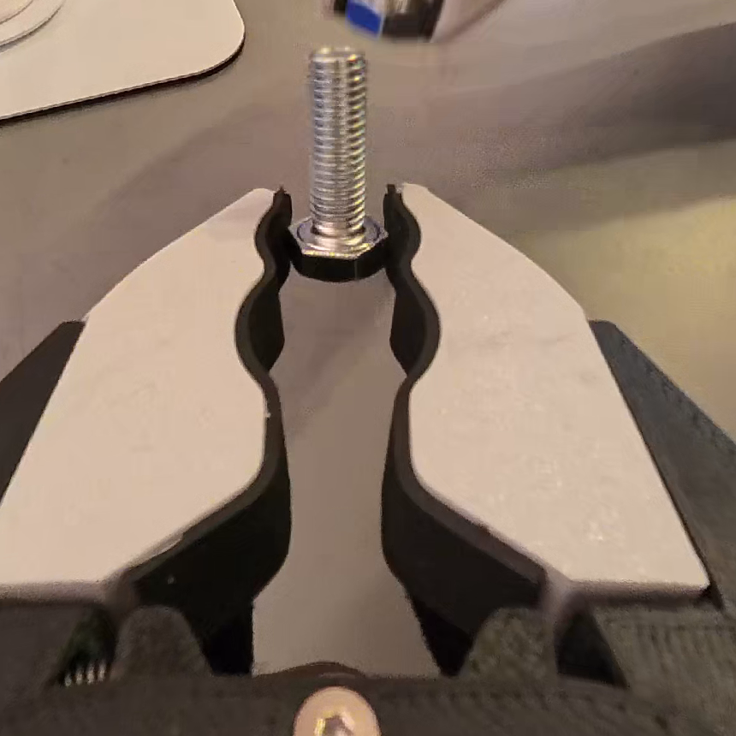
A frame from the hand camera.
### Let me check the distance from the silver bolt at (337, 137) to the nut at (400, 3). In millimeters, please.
44

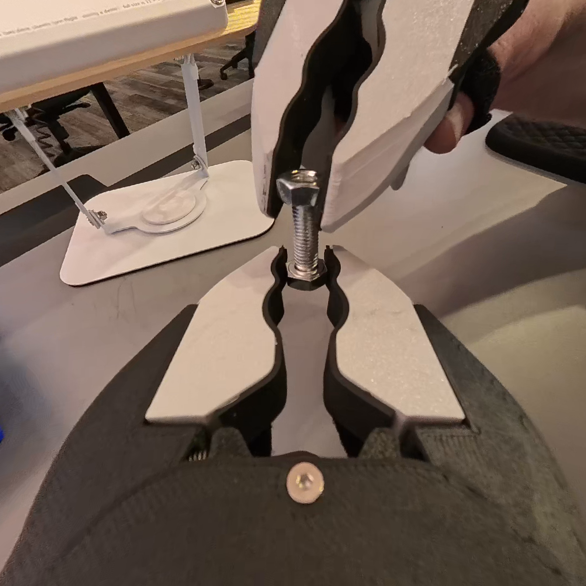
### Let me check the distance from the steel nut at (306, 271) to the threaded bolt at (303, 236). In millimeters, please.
16

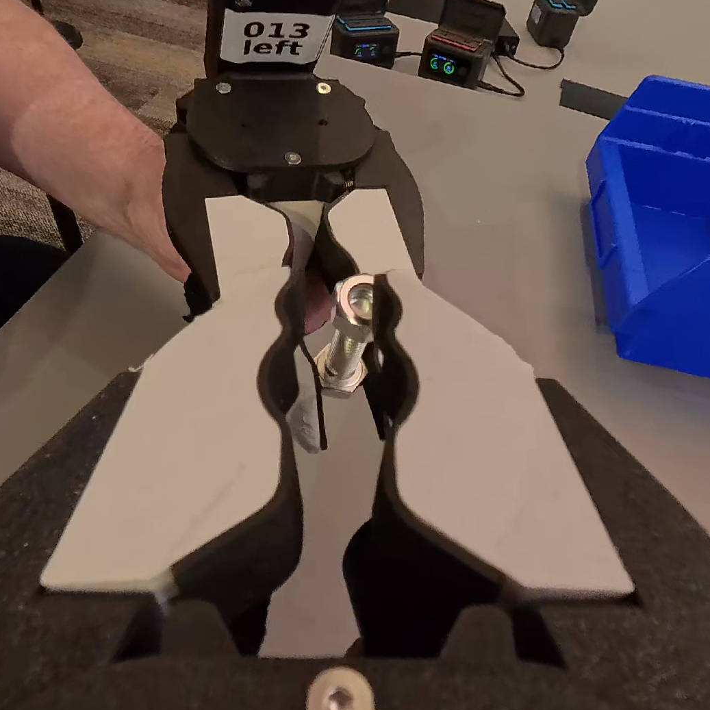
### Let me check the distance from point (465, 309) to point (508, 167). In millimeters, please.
191

